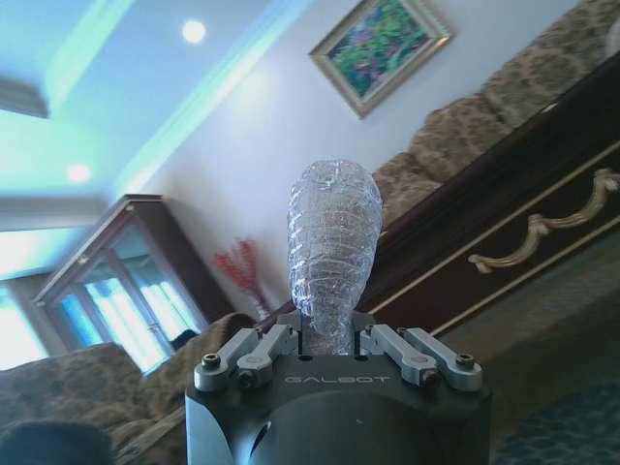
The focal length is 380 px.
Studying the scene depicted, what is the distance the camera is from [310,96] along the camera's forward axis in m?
2.87

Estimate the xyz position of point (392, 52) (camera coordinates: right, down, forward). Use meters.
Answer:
(0.614, -1.271, 2.619)

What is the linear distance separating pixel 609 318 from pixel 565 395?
0.31m

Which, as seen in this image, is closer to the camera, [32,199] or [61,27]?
[61,27]

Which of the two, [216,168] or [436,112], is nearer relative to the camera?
[436,112]

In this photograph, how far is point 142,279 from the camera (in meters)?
3.11

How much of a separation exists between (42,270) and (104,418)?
2946 millimetres

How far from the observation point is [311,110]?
287.0cm

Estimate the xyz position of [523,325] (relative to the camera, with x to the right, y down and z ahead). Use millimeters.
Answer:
(750, 311, 1285)

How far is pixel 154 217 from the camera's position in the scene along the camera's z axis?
317.9 cm

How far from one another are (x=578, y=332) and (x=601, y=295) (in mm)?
199

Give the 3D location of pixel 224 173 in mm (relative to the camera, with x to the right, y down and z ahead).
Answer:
(-675, -517, 3187)

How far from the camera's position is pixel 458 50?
8.112 ft

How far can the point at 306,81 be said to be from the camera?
2869 millimetres

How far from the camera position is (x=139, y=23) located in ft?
7.70

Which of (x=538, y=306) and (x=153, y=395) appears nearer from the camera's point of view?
(x=538, y=306)

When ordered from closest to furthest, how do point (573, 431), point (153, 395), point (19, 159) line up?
point (573, 431) → point (153, 395) → point (19, 159)

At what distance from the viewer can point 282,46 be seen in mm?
2918

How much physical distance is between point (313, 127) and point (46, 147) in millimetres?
1948

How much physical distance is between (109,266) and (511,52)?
10.997ft

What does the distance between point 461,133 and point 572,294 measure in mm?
1263

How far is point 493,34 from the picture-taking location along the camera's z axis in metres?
2.39

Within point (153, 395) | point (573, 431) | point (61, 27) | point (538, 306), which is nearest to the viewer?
point (573, 431)
